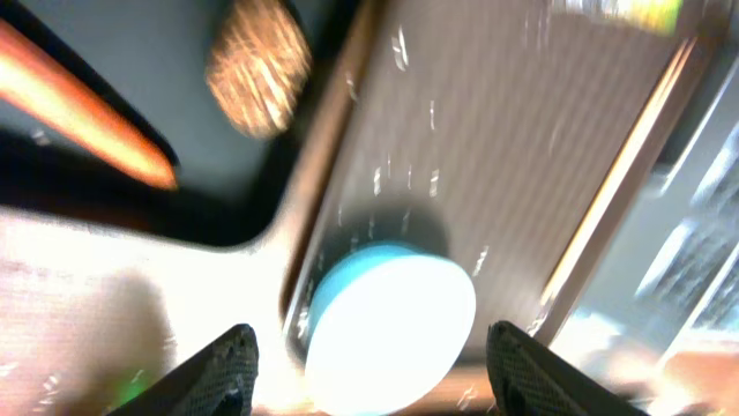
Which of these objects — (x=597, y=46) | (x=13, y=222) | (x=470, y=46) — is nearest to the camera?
(x=13, y=222)

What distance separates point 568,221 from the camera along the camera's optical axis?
0.347 m

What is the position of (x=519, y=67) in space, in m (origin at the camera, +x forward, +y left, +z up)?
(0.262, -0.103, 0.099)

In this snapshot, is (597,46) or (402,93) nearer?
(402,93)

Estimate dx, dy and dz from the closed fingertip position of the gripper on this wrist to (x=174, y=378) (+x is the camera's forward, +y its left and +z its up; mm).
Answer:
(-30, 34, 4)

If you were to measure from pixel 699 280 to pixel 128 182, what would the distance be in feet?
1.371

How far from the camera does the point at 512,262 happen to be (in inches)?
13.27

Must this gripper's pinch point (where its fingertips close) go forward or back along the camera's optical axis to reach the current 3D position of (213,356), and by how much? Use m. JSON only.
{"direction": "back", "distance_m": 0.022}

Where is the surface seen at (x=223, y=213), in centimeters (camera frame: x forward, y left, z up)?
(21.5, 8.5, -0.3)

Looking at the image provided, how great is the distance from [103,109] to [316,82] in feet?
0.341

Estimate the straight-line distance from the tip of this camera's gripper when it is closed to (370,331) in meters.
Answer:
0.143

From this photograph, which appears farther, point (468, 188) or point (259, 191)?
point (468, 188)

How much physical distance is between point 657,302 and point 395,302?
0.257 meters

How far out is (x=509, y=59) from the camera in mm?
257

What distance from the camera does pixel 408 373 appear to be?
25.7 centimetres

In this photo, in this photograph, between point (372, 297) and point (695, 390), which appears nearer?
point (372, 297)

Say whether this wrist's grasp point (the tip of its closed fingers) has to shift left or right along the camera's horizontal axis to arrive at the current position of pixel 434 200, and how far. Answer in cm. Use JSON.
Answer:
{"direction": "right", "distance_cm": 4.7}

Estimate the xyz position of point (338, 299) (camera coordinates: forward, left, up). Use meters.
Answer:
(0.216, 0.019, -0.053)

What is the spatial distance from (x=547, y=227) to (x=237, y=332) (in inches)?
12.48

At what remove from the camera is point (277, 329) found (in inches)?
10.43

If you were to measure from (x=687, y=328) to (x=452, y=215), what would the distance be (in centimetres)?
22.3

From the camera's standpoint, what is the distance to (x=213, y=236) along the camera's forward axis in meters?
0.197

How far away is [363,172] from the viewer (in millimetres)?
244

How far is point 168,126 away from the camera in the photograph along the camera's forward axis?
7.45 inches

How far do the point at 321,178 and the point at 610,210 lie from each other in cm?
29.0

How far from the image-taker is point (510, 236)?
0.323 meters

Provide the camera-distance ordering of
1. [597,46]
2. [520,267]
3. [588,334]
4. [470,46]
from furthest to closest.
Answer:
1. [588,334]
2. [520,267]
3. [597,46]
4. [470,46]
